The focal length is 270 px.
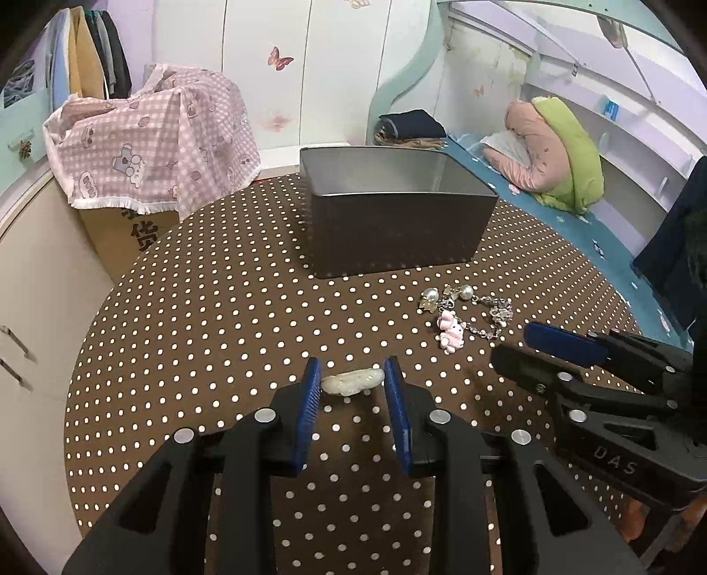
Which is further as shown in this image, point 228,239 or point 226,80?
point 226,80

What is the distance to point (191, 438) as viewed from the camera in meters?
0.060

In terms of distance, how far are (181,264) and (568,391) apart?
0.895 feet

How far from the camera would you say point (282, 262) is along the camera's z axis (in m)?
0.210

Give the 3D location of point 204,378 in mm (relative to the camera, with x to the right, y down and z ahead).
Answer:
(-89, 49, 140)

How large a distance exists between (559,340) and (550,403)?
0.063 m

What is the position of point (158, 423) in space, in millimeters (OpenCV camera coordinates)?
(-113, 73, 115)

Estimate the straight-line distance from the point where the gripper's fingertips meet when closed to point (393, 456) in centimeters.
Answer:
5.2

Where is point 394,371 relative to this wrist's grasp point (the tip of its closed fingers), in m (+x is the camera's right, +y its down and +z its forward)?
(0.016, -0.004, -0.022)

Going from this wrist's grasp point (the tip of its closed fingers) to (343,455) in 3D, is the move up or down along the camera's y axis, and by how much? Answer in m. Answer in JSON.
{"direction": "down", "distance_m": 0.045}

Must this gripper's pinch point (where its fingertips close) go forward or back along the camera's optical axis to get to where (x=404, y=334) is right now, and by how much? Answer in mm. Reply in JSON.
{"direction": "forward", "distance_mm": 45}

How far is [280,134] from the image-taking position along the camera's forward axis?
4.005 ft

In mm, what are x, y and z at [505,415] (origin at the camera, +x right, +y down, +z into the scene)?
(93, 74, 139)

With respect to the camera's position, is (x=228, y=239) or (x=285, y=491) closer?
(x=285, y=491)

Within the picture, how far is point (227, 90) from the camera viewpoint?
74.9 centimetres

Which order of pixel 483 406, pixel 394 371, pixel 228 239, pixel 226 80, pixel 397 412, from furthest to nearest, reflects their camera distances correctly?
pixel 226 80 → pixel 228 239 → pixel 483 406 → pixel 394 371 → pixel 397 412

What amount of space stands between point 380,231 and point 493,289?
11.2cm

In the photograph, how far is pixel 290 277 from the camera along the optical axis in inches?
7.90

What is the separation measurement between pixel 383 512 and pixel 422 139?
146.8 centimetres

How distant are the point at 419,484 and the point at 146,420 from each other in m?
0.158

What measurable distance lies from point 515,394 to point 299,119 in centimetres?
149.5

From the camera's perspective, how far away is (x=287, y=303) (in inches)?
7.24

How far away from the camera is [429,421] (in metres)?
0.075

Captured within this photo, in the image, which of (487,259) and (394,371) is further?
(487,259)

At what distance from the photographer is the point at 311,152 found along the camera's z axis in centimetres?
21.1

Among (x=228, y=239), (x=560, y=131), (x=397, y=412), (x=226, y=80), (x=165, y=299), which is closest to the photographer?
(x=397, y=412)

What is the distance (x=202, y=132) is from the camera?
0.558 metres
